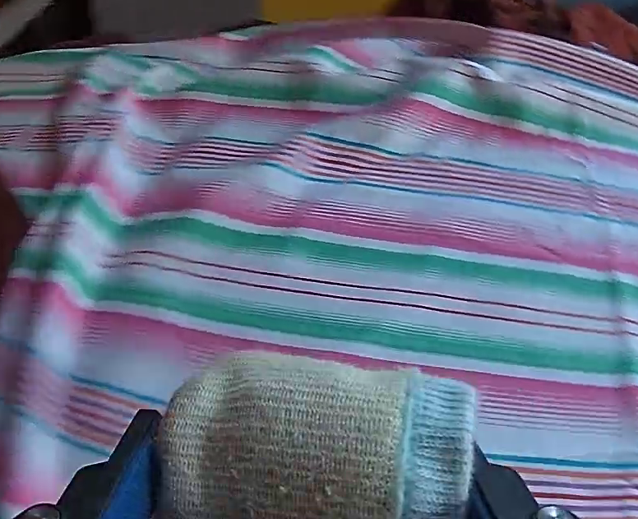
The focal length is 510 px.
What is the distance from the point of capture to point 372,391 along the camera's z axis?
0.10 m

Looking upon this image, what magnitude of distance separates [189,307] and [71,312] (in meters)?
0.06

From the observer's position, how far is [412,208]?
0.914 feet

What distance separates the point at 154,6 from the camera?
85.8 centimetres

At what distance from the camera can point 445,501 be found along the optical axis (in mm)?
85

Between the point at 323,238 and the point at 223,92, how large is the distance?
6.09 inches

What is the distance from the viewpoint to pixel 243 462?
0.297ft

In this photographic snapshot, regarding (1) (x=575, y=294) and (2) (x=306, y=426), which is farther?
(1) (x=575, y=294)

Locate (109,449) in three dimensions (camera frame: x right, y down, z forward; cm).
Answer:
(-9.0, 8.1, 19.3)

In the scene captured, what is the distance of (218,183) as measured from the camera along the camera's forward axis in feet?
0.95

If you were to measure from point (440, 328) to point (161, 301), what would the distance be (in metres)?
0.14

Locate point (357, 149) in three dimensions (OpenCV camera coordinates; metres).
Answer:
(0.024, -0.067, 0.303)

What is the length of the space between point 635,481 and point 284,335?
0.581 ft

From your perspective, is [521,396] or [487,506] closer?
[487,506]

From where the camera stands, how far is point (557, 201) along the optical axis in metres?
0.28

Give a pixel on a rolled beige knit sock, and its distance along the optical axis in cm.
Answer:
[307, 481], 8.7 cm

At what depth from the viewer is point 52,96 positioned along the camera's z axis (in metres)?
0.39

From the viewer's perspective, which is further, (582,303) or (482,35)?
(482,35)
